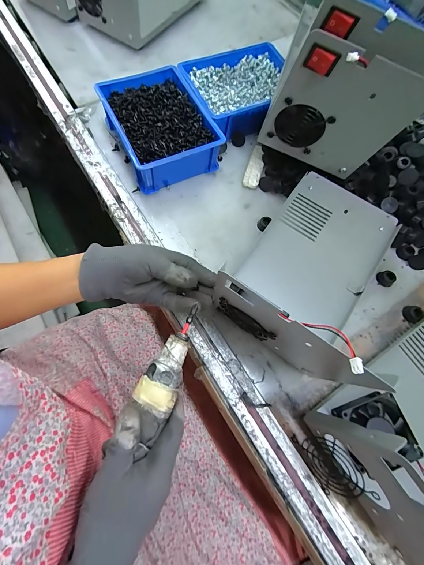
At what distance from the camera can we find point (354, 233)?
0.40m

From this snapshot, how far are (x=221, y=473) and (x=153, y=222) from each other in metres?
0.41

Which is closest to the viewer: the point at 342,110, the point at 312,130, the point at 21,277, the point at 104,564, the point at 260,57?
the point at 104,564

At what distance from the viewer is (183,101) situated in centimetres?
42.9

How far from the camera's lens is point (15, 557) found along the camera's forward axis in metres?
0.16

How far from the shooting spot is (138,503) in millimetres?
224

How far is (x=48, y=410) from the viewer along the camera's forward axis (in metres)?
0.21

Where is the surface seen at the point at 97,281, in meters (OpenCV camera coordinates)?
(-0.132, -0.002, 0.303)

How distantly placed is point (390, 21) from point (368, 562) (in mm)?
553

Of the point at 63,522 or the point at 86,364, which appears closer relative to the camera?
the point at 63,522

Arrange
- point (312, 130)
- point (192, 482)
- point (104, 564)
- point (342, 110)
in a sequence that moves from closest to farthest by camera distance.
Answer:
point (104, 564)
point (342, 110)
point (312, 130)
point (192, 482)

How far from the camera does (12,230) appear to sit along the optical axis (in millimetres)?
793

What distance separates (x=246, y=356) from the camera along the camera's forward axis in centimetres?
36.2

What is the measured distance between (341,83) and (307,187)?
14.1 cm

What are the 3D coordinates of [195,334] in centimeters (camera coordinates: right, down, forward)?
(-2.3, 6.8, 36.1)

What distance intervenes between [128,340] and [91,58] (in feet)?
1.89

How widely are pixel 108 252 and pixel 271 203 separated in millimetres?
281

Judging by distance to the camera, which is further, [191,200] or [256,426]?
[191,200]

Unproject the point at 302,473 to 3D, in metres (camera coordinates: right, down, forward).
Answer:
(0.102, 0.217, 0.321)

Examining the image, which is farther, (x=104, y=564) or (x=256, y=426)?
(x=256, y=426)

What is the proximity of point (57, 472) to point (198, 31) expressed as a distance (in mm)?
819

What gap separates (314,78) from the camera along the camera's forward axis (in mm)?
305

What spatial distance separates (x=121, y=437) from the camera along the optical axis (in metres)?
0.23
